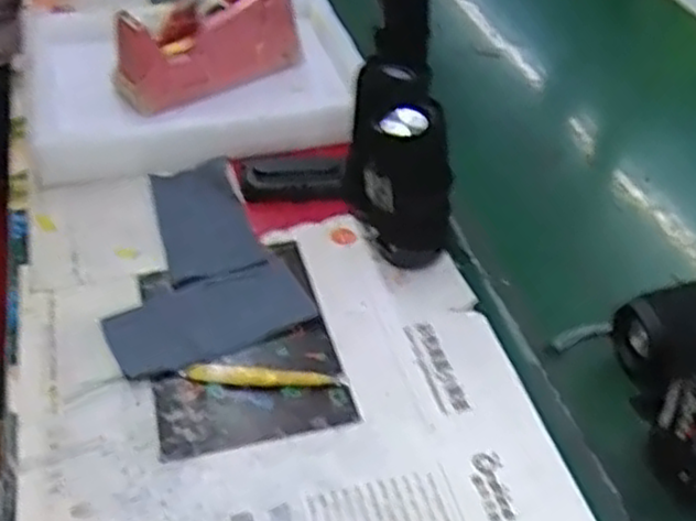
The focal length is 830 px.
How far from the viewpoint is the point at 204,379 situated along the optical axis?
635 millimetres

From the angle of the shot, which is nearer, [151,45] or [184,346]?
[184,346]

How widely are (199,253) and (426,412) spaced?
25.5 cm

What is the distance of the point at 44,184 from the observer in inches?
32.27

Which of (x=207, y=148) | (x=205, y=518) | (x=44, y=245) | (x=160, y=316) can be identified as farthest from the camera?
(x=207, y=148)

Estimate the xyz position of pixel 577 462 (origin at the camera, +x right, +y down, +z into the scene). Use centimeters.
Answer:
(16.2, 14.2, 58.2)

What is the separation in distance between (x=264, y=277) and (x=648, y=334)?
1.035 feet

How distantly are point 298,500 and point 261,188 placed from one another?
0.35 meters

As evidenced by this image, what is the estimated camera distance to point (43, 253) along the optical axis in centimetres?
74.9

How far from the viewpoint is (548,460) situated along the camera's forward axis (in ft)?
1.90

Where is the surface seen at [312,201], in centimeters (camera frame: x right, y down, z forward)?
(-3.5, -5.8, 81.1)

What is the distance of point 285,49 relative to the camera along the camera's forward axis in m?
0.97

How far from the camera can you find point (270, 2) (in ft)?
3.06

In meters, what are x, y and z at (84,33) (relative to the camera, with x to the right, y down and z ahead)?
(-0.308, -0.265, 0.970)

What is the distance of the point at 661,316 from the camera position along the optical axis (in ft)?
2.09

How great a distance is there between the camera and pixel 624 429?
619 mm

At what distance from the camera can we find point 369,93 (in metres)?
0.70

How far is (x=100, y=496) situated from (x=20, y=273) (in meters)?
0.25

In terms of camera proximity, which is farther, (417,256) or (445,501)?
(417,256)

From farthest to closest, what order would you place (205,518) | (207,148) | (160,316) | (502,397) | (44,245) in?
(207,148), (44,245), (160,316), (502,397), (205,518)

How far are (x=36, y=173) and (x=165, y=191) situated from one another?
13.5 centimetres

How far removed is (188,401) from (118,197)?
269 millimetres
